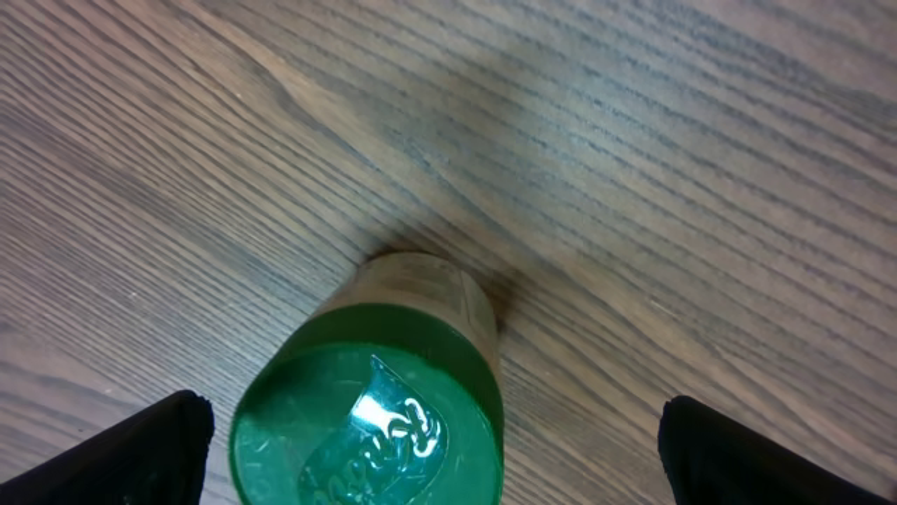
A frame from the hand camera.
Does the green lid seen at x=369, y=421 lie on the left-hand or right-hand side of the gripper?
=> left
